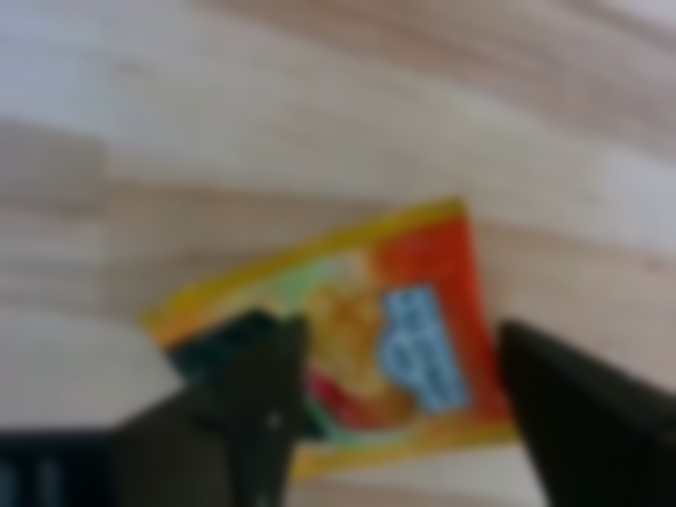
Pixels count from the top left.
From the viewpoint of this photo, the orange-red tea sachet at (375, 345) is 8.9 cm away.
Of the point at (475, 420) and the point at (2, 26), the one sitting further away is the point at (475, 420).
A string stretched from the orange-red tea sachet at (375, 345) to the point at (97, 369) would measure 5.4 cm.
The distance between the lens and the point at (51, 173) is 8.1 cm.
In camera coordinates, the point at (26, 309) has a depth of 8.6 cm.
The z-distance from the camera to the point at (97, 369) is 9.1 cm.
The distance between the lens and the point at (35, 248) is 8.5 cm.
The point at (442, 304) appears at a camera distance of 8.4 cm.
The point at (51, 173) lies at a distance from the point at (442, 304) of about 7.3 cm.
